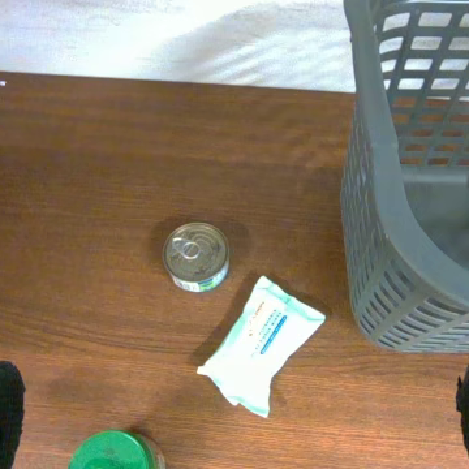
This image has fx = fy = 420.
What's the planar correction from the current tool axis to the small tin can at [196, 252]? 69mm left and 158mm down
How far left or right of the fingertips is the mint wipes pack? 22mm right
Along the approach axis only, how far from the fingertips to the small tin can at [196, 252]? 355mm
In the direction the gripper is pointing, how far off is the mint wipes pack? 290mm
